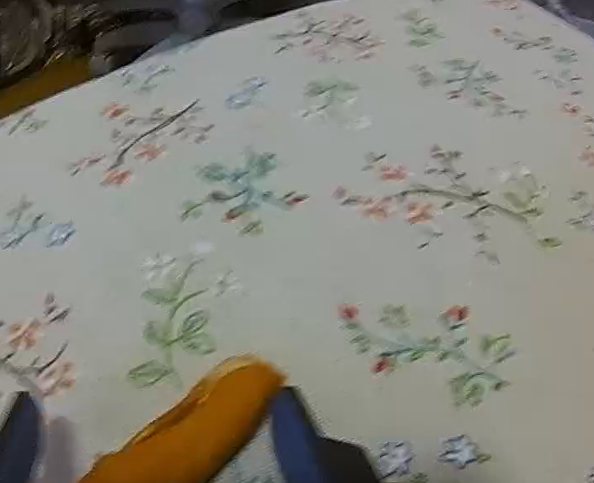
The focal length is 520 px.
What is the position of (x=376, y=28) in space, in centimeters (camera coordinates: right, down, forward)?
(5.1, -11.9, 27.4)

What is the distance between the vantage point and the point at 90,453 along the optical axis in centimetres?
12.1

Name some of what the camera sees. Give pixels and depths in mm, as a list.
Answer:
- flowered sheet (407,183): 194 mm

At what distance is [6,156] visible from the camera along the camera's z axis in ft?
0.656

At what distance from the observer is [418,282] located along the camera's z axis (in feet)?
0.541

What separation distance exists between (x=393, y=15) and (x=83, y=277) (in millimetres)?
236

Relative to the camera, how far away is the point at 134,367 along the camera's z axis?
14.0 cm

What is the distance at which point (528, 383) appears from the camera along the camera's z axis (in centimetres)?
14.2

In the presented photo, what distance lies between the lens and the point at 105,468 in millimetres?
102

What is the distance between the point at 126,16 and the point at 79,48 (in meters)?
0.179

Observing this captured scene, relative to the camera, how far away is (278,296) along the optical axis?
15.9cm

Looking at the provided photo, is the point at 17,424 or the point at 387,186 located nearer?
the point at 17,424

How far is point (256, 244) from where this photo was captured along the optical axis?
0.172m

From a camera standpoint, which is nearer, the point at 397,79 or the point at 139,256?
the point at 139,256

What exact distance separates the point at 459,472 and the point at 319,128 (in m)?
0.144

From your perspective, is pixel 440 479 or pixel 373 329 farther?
pixel 373 329

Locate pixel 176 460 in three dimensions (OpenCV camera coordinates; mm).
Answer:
(-25, 50, 107)

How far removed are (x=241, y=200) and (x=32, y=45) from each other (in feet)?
3.731
